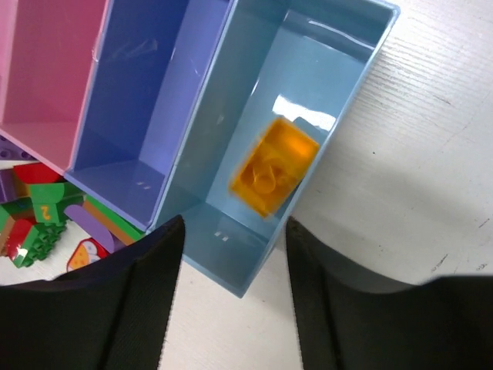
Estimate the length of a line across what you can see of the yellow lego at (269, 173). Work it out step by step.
Real size ≈ 5.9 cm
Opposite edges: (248, 204), (300, 131)
Size in the image = √((300 − 248)² + (204 − 131)²) = 90 px
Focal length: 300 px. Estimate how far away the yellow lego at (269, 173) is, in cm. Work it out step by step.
Distance = focal length × real size ÷ size in the image = 300 × 5.9 ÷ 90 = 19.7 cm
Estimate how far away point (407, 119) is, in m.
0.20
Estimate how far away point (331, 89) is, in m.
0.21
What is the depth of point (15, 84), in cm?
22.1
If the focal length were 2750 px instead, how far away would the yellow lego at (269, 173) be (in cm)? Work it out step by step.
Distance = focal length × real size ÷ size in the image = 2750 × 5.9 ÷ 90 = 180.3 cm
